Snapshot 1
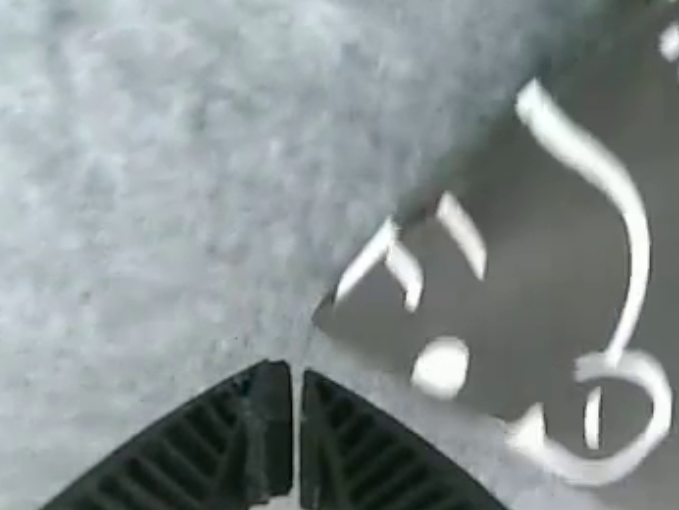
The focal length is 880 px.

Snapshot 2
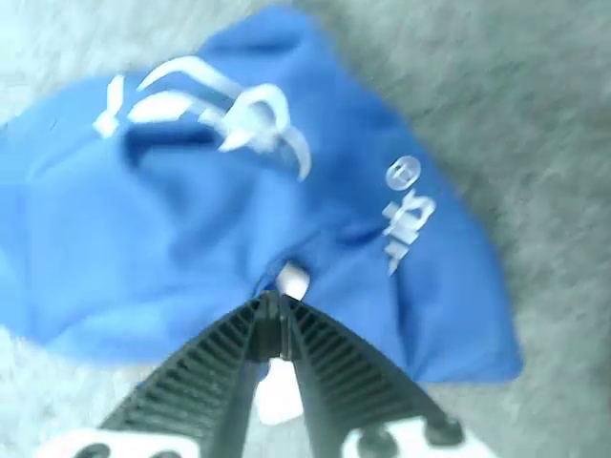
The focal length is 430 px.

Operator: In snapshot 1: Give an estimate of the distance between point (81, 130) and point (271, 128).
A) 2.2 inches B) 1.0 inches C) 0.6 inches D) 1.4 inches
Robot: D)
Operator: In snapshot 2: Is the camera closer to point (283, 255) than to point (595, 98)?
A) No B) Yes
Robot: B)
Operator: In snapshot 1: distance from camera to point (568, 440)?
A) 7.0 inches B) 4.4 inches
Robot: A)
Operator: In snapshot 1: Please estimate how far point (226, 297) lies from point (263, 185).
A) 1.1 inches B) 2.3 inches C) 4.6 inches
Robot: A)
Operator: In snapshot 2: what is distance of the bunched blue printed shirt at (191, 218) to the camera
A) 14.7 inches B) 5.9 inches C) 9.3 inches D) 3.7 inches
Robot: B)
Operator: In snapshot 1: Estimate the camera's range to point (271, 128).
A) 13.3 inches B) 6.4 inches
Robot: B)
